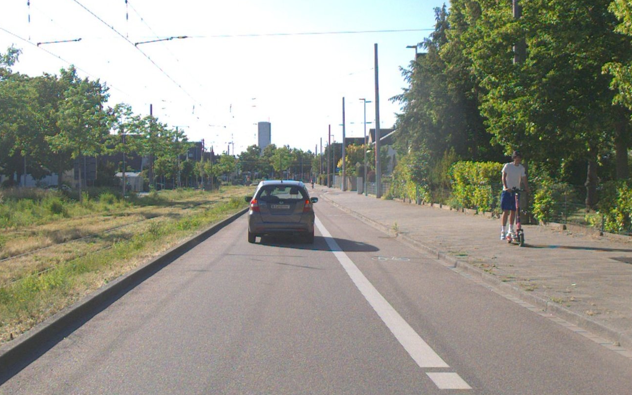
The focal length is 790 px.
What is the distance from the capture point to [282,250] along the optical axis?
17170 mm

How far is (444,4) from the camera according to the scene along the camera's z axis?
150 feet

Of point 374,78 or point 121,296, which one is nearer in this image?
point 121,296

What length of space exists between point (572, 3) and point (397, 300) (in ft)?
38.4

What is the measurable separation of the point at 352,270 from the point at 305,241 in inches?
246

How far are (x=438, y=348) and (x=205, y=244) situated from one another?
38.1ft

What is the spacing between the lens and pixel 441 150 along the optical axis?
1525 inches

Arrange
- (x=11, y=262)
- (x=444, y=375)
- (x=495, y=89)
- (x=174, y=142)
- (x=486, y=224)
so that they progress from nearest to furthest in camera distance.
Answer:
(x=444, y=375) < (x=11, y=262) < (x=495, y=89) < (x=486, y=224) < (x=174, y=142)

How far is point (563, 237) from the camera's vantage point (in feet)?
58.3

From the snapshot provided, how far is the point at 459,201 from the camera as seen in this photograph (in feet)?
115

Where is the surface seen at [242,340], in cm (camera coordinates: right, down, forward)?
(-70, 130, 758)

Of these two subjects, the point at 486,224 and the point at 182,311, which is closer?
the point at 182,311

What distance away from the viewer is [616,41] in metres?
17.8

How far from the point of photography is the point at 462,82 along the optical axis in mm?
36936

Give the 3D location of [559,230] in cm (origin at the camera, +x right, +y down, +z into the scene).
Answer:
(604, 78, 1994)

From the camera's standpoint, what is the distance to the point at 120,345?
733 cm

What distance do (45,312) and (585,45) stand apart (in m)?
14.4

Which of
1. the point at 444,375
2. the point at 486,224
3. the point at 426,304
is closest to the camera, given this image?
the point at 444,375

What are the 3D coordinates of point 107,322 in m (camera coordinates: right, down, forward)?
(-2.22, 1.26, 8.39)

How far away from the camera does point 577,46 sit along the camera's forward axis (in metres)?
19.2

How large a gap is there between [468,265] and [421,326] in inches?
228

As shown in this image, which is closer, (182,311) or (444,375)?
(444,375)

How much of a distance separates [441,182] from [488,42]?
63.1 feet
